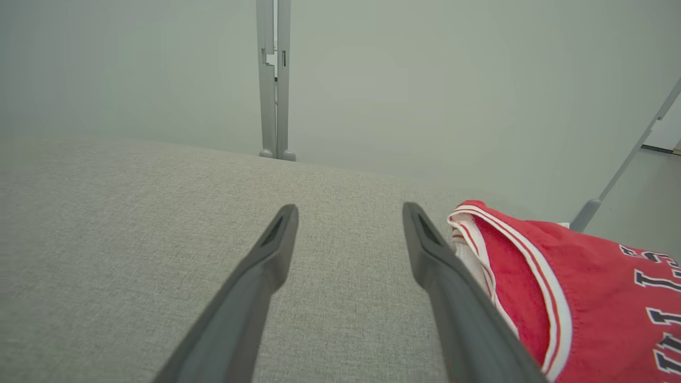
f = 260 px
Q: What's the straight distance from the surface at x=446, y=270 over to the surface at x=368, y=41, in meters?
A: Looks like 0.65 meters.
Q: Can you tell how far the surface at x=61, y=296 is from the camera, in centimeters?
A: Around 19 centimeters.
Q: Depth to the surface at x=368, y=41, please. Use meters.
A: Estimated at 0.61 meters.
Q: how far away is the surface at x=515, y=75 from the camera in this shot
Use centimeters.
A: That's 61 centimeters.
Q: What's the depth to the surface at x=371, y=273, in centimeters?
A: 25 centimeters or so.
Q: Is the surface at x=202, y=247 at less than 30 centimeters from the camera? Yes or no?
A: yes
